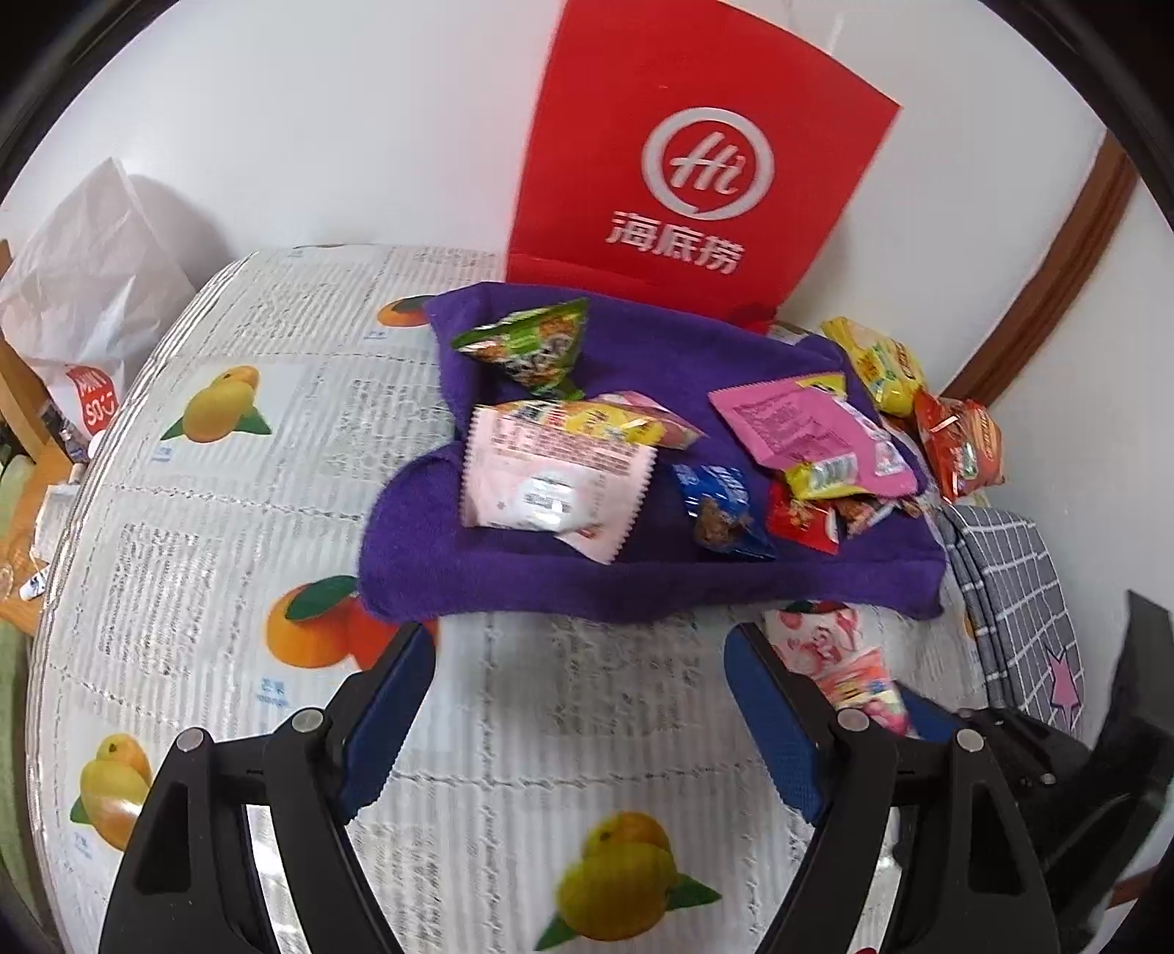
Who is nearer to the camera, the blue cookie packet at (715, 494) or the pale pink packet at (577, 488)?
The pale pink packet is closer.
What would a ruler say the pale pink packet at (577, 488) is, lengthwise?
Probably 8 cm.
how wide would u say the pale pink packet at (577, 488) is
It's about 4 cm across.
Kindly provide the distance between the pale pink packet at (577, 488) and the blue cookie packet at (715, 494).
My estimate is 10 cm.
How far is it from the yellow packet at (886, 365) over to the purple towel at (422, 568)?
That's roughly 44 cm.
